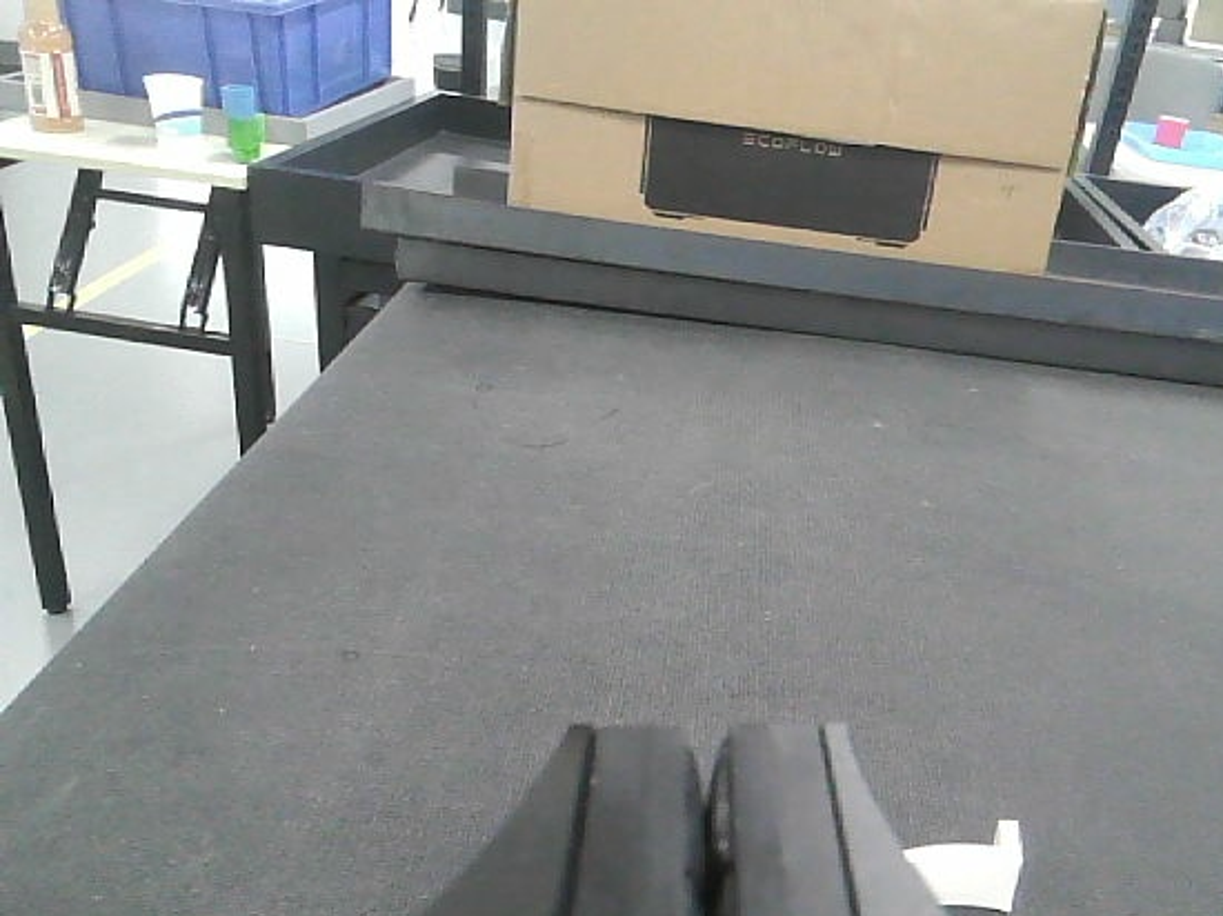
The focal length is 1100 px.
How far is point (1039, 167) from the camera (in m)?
0.917
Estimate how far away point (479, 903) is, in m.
0.082
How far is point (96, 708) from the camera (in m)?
0.479
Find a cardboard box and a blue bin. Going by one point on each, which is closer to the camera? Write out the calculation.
Cardboard box: pixel (892, 127), depth ≈ 90.8 cm
Blue bin: pixel (307, 54), depth ≈ 153.4 cm
Compare the depths: 90.8 < 153.4
Closer to the camera: cardboard box
